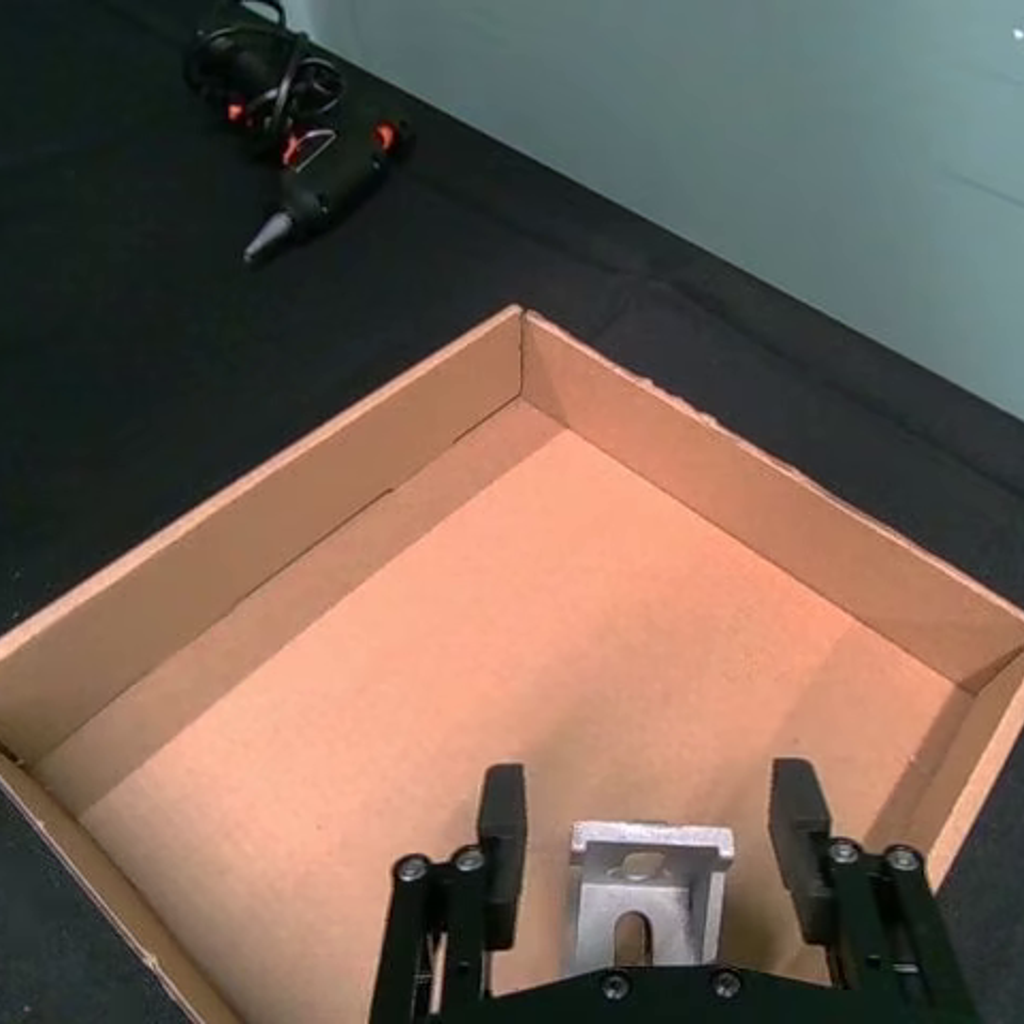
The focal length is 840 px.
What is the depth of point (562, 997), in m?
0.106
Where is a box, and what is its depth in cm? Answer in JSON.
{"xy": [760, 502], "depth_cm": 27.1}
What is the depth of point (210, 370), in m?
0.318
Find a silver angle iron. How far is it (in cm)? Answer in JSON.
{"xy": [649, 907], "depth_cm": 20.2}
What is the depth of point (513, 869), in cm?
13.7
